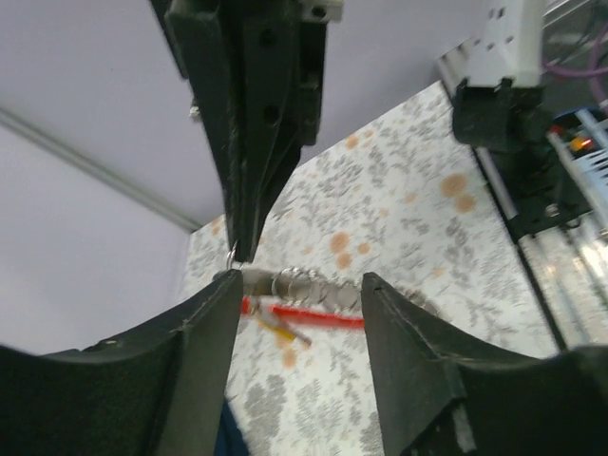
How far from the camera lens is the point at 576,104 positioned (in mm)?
477

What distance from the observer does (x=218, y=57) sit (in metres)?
0.149

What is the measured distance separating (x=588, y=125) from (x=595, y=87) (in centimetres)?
6.2

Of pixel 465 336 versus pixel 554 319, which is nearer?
pixel 465 336

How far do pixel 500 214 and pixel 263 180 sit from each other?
39.7 cm

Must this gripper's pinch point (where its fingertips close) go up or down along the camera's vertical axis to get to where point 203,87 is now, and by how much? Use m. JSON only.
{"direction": "up", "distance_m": 0.081}

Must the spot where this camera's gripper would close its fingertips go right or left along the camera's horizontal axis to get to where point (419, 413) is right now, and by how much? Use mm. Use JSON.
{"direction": "right", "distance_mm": 27}

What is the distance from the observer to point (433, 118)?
2.058 ft

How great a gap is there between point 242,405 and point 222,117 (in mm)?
545

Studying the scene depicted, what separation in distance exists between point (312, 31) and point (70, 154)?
2.738 ft

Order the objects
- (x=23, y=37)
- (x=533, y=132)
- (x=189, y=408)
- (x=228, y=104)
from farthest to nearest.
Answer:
(x=23, y=37)
(x=533, y=132)
(x=228, y=104)
(x=189, y=408)

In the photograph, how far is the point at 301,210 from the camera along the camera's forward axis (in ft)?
2.421

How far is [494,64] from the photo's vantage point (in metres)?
0.372

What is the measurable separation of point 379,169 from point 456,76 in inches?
8.28

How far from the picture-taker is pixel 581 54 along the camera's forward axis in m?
0.511

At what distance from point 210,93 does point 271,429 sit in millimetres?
514

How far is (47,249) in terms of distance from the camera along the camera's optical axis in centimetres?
71.2

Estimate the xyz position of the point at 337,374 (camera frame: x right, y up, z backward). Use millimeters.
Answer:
(43, -196, -511)

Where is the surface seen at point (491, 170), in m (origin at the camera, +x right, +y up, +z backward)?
(0.255, 0.086, -0.505)

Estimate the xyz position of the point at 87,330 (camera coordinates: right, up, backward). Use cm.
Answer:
(-42.7, -18.9, -71.4)

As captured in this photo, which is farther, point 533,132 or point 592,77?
point 592,77

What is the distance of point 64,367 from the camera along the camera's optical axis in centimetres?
4.4

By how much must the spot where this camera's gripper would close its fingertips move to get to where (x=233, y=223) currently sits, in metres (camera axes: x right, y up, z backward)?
(-0.034, 0.023, -0.039)

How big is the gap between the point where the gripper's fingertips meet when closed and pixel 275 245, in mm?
592

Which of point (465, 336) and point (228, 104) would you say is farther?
point (228, 104)

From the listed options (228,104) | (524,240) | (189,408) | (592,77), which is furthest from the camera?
(592,77)

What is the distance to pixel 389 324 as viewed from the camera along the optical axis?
0.099 m
